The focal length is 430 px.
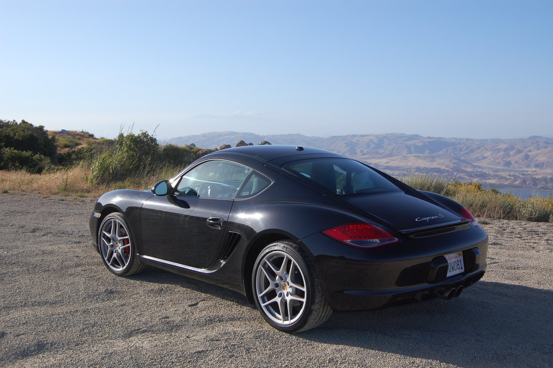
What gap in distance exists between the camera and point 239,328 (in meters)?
3.33

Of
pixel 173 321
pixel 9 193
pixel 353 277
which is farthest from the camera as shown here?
pixel 9 193

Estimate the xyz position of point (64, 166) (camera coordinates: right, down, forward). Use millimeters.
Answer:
(-11949, -1004, 24266)

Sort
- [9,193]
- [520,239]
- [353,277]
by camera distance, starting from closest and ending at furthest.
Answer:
[353,277] < [520,239] < [9,193]

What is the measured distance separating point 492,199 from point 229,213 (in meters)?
9.01

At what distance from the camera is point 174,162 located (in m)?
20.8

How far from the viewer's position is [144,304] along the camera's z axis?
386 centimetres

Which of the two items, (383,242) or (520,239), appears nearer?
(383,242)

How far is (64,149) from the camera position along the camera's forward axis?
4191cm

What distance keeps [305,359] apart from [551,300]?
2.73 metres

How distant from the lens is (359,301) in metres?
2.90

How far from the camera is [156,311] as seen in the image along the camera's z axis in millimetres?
3680

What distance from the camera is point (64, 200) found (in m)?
11.4

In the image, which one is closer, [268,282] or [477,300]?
[268,282]

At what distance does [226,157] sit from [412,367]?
2351 millimetres

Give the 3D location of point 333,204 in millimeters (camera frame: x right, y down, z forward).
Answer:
(425, 155, 3201)

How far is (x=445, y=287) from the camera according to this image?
10.0ft

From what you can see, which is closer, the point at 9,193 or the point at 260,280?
the point at 260,280

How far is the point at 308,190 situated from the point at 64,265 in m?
3.37

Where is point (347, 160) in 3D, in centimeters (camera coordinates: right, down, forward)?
(70, -23, 426)

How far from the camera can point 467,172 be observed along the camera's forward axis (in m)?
35.7

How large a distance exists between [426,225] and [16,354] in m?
2.95

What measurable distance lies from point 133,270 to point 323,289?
2443 mm
